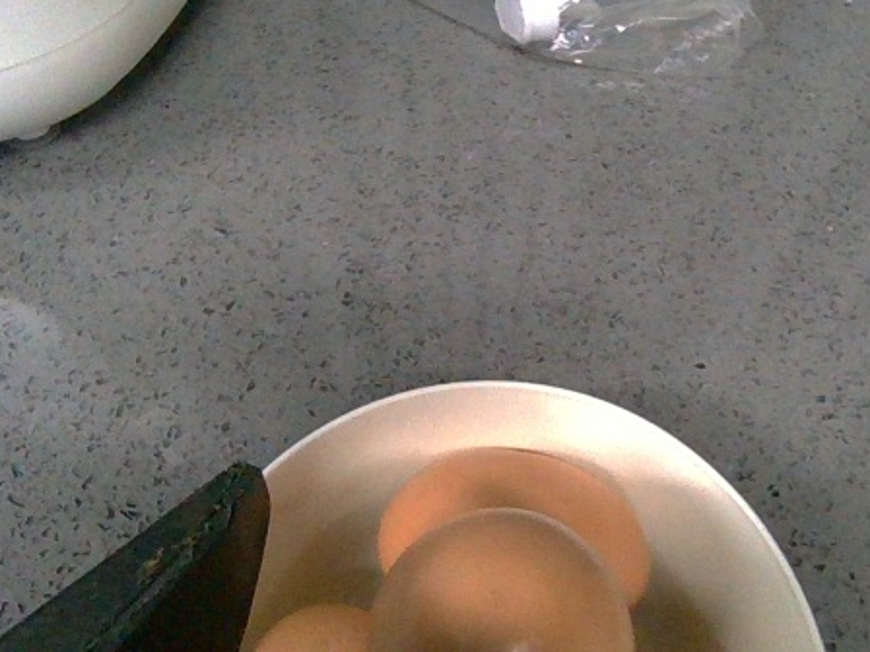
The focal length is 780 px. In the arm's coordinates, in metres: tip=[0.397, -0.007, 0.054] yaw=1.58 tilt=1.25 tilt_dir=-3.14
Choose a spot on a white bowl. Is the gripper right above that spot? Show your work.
White bowl: at (725, 606)
Spot straight below the gripper: (559, 542)
Offset right in the picture ≈ 0.036 m
Offset up in the picture ≈ 0.009 m (measured parallel to the ground, though from here the point appears below the landing spot)
Picture right, in the arm's axes = (cos(yaw), sin(yaw)) = (cos(1.58), sin(1.58)) = (-0.009, 1.000)
Picture up, in the arm's axes = (-sin(yaw), cos(yaw)) = (-1.000, -0.009)
Move = offset right × picture right + offset up × picture up = 0.036 × (-0.009, 1.000) + 0.009 × (-1.000, -0.009) = (-0.009, 0.036) m
Goal = tip + move = (0.397, -0.007) + (-0.009, 0.036) = (0.388, 0.029) m
Length of the move = √((-0.009)² + 0.036²) = 0.037 m
Lined up (within 0.02 m)? 0.037 ≥ 0.02, so no
